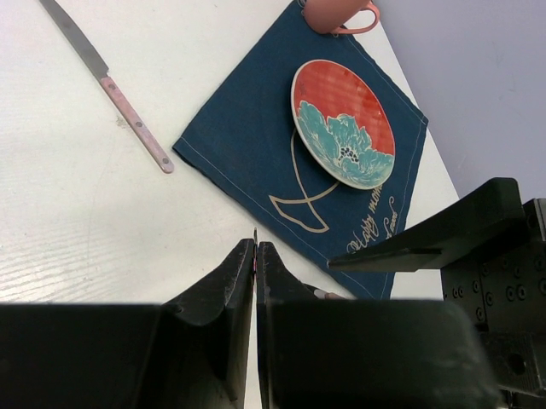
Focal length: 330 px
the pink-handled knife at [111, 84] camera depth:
33.8 cm
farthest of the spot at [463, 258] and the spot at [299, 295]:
the spot at [463, 258]
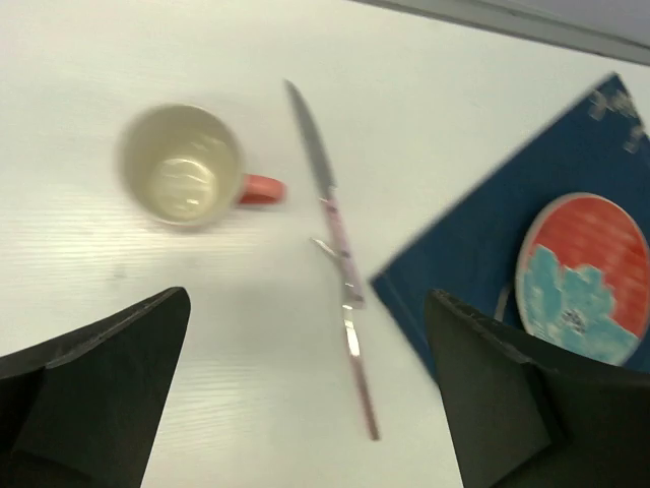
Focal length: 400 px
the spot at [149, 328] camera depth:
11.6 cm
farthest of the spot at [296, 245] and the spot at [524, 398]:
the spot at [296, 245]
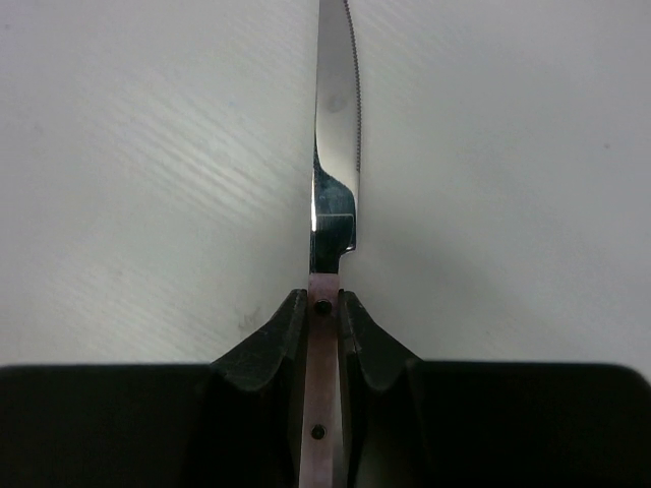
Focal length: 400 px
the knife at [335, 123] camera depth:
14.7 cm
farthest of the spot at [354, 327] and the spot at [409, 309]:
the spot at [409, 309]
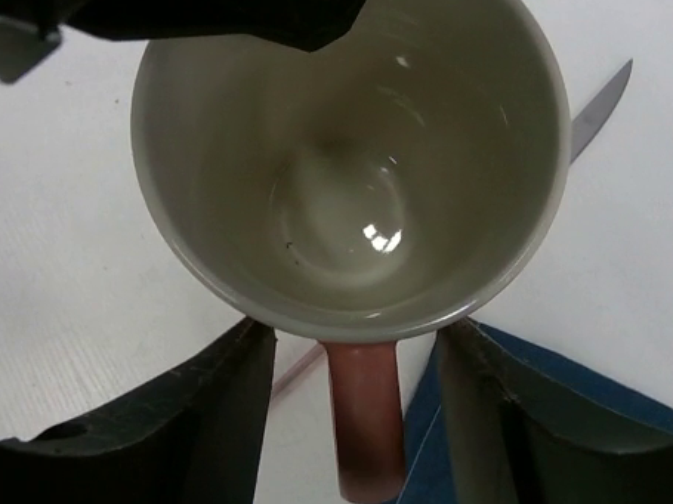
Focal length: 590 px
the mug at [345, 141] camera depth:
15.4 cm
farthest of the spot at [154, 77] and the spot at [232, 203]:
the spot at [232, 203]
